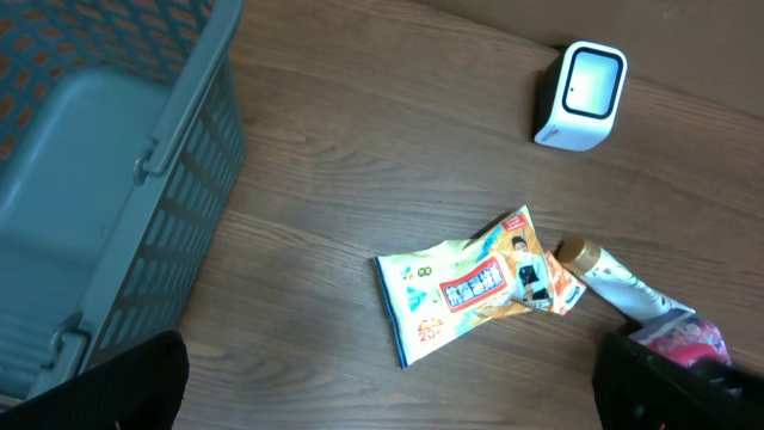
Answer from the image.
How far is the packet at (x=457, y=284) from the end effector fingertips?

Looks like 0.393 m.

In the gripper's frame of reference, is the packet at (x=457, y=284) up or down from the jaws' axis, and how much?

Shift 0.212 m down.

